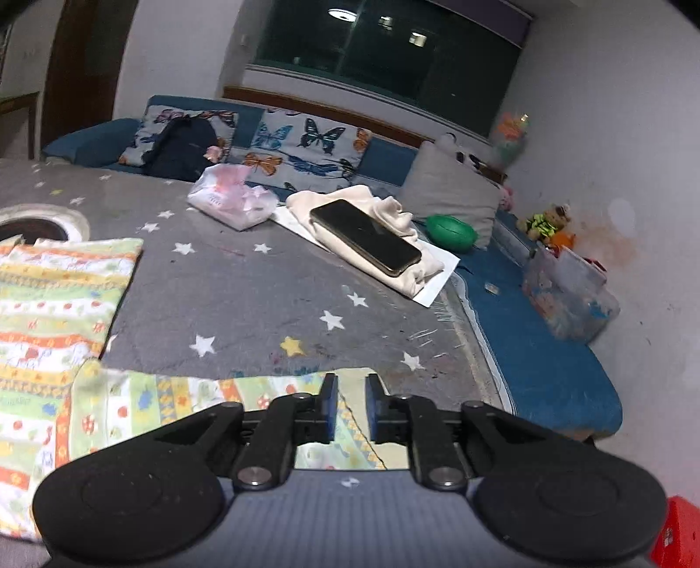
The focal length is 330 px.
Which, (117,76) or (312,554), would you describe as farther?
(117,76)

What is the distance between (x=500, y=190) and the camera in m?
1.88

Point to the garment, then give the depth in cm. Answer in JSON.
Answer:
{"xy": [350, 419], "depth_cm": 22.7}

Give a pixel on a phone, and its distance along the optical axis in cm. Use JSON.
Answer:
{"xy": [365, 236], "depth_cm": 44.6}

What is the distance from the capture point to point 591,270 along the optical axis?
3.433 ft

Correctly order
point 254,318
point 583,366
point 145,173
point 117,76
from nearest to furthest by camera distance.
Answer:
point 254,318, point 583,366, point 145,173, point 117,76

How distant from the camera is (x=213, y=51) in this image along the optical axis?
138.6 centimetres

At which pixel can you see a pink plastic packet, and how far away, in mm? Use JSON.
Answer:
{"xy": [232, 197], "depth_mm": 397}

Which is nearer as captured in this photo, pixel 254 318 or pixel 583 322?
pixel 254 318

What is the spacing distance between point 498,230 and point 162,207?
1758mm

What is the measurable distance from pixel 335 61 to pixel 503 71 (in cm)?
142.1

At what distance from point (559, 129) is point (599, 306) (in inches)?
48.71

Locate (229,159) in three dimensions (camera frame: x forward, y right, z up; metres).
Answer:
(1.562, -0.655, 0.778)

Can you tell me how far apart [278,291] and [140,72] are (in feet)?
7.21

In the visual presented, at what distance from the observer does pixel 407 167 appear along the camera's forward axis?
1.74 m

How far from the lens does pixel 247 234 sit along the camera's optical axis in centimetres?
40.8

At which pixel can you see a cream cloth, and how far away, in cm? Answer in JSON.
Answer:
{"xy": [394, 209], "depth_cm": 47.7}

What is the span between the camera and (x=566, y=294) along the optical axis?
43.68 inches

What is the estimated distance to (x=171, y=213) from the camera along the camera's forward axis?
0.40 metres

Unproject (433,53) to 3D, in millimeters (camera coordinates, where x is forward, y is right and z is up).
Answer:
(1984, 663, 2002)

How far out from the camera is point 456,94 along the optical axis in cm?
217.8
